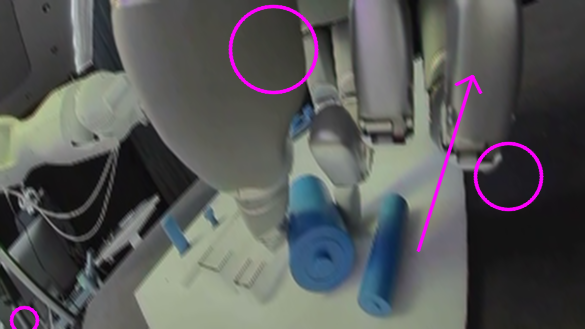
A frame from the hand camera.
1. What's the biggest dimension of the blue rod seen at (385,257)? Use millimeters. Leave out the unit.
50
